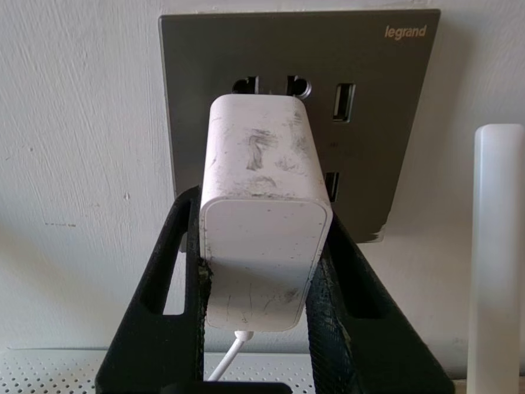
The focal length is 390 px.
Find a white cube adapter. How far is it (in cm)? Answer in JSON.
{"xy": [264, 207], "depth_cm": 8.7}
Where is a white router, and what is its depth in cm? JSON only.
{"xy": [35, 377], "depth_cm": 18.8}
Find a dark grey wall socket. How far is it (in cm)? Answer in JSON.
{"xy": [299, 52], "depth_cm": 12.0}
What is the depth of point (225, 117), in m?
0.107
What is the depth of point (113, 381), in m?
0.065
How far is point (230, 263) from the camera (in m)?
0.099
